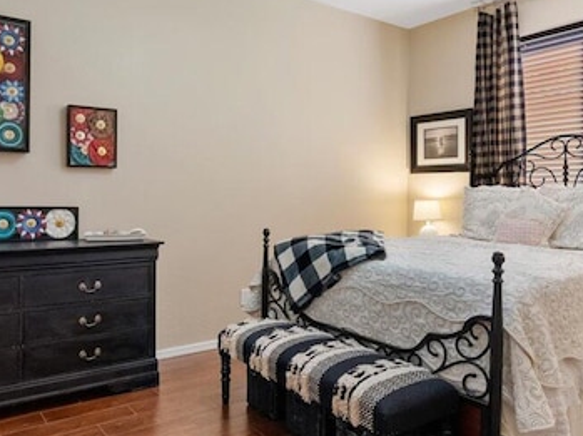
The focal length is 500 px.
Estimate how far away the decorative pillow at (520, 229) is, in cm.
344.1
